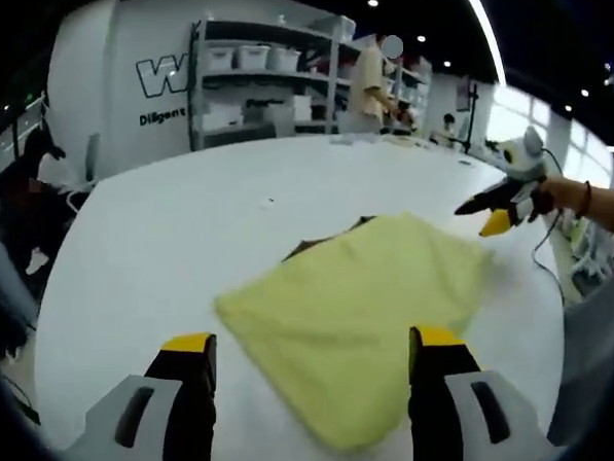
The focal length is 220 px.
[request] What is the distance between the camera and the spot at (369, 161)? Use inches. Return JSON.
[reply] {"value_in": 28.3}
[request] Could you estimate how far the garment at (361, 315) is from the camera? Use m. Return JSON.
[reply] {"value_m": 0.202}
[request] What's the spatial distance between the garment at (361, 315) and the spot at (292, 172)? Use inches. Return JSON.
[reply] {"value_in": 16.9}
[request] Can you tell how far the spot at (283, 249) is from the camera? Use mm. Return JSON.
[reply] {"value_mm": 288}
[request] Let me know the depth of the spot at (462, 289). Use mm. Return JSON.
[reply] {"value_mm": 228}
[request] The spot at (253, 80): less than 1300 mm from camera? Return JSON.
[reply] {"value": false}
